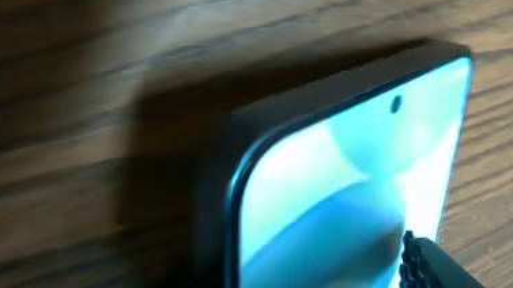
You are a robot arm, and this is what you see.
> The phone: how do the jaws need to move on all three axes to get there? In centimeters, please.
0.2 centimeters to the right, 2.6 centimeters up and 0.7 centimeters back.
